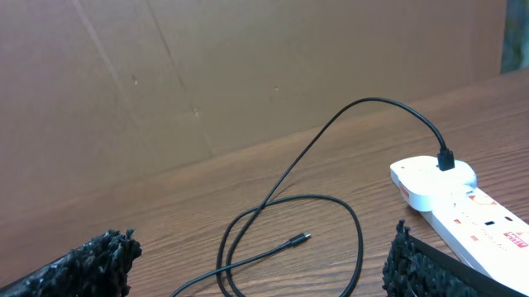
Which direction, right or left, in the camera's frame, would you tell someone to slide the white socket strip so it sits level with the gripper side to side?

left

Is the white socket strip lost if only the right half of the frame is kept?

no

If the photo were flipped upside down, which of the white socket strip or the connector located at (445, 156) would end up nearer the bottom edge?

the connector

